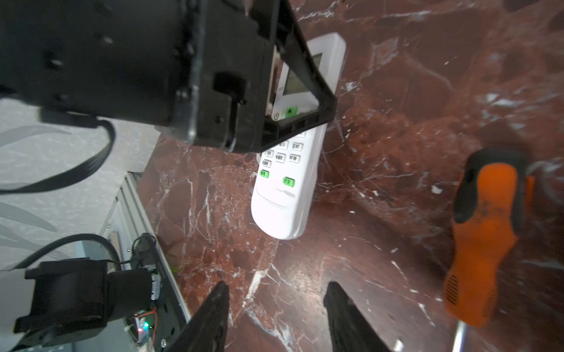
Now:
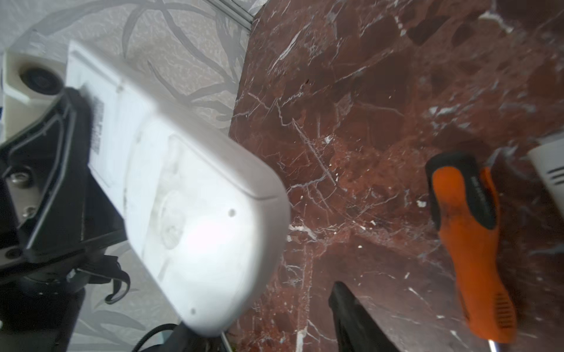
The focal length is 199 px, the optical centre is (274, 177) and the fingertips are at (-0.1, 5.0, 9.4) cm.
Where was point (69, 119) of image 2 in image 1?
out of view
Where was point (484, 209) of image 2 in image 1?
[520, 216]
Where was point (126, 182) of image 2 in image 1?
out of view
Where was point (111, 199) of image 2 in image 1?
out of view
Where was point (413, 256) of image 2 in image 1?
[407, 235]
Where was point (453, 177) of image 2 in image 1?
[507, 177]
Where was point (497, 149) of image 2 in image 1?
[539, 161]
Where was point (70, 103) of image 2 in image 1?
out of view
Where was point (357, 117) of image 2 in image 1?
[397, 72]
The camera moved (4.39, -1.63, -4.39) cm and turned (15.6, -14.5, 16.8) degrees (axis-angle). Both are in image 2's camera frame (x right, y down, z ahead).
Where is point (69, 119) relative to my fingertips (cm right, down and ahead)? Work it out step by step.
In image 1: out of view, so can't triangulate
Estimated depth ≈ 9.1 cm
Right of the camera ≈ -9.4 cm
Down from the camera ≈ -2.5 cm
Offset = (right, down, depth) - fingertips = (-9.4, -2.5, 9.1) - (-0.1, 5.0, 9.4) = (-9.3, -7.5, -0.3) cm
Between the fingers? no
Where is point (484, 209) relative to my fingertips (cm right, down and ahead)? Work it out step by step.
In image 1: (520, 216)
Lens distortion: small
Without the rotation = (520, 216) rotated by (-15.6, 14.5, -16.8) degrees = (747, 182)
Parallax in x = 747 - 484 = 263 px
Pixels from centre = 747 - 274 = 473 px
Depth = (focal length * move right - pixels from centre * move ahead) / parallax = (199 * 4.39 - 473 * (-4.39)) / 263 = (873.61 - (-2076.47)) / 263 = 2950.08 / 263 = 11.2 cm
Right of the camera = (x - centre x) * depth / focal length = (484 - 274) * 11.2 / 199 = 11.8 cm
Down from the camera = (y - centre y) * depth / focal length = (209 - 177) * 11.2 / 199 = 1.8 cm
Offset = (right, down, depth) - fingertips = (11.8, 1.8, 11.2) - (-0.1, 5.0, 9.4) = (11.9, -3.2, 1.8) cm
Between the fingers? no
